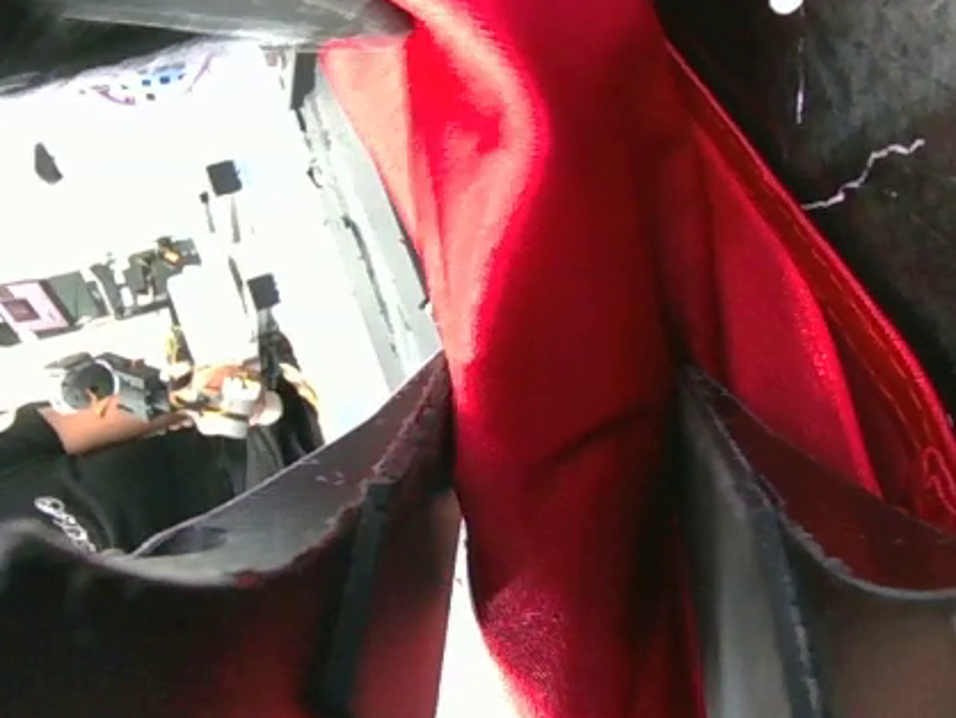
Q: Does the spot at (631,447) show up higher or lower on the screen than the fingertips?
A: lower
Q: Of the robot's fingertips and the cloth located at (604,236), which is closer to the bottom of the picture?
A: the robot's fingertips
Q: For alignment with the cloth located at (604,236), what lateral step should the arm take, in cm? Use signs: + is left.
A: -0.5
